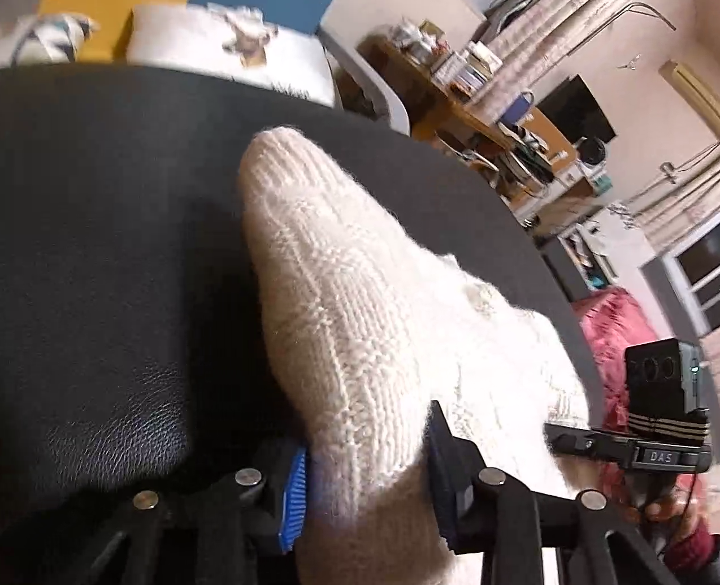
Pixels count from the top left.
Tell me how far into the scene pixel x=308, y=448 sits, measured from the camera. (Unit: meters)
Maybe 0.096 meters.
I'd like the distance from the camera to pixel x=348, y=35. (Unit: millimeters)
It's about 1083 millimeters away.
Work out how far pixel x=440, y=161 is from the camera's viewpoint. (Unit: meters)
0.528 meters from the camera.
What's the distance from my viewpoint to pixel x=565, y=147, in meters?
About 1.741 meters.
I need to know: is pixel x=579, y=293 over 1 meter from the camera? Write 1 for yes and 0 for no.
1
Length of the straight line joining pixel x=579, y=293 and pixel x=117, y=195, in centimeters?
About 272.9 centimeters.
